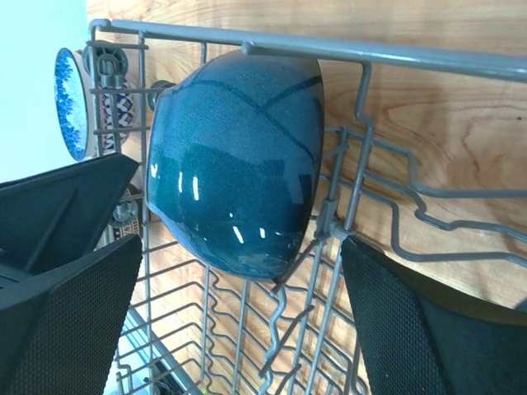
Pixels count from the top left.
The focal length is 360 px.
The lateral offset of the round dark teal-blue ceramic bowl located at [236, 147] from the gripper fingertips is 0.1 centimeters left.
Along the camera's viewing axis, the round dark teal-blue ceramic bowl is 13.7 centimeters out.
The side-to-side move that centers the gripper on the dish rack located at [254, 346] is 0.5 centimeters right.
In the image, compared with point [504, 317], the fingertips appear higher.
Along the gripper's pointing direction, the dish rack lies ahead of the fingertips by 2.4 centimeters.
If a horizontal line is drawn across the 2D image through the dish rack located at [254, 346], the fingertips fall above it.
